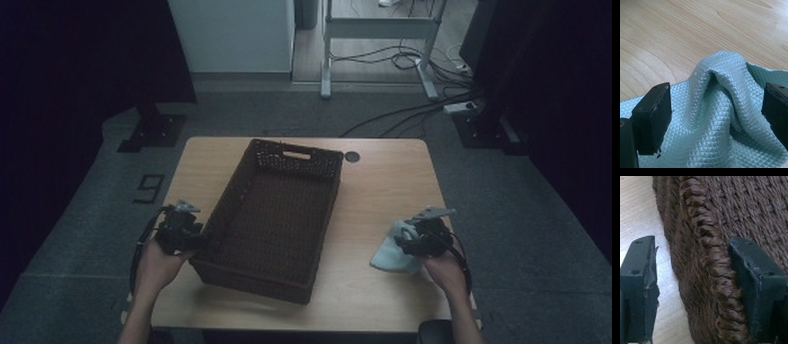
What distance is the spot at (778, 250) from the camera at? 0.209 m
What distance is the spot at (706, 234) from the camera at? 0.096 m
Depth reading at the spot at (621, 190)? 0.220 m
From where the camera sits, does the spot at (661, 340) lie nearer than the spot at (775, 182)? yes
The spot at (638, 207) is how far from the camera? 0.217 m
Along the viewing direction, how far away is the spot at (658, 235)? 0.211 m
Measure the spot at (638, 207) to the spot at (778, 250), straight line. 0.127 m
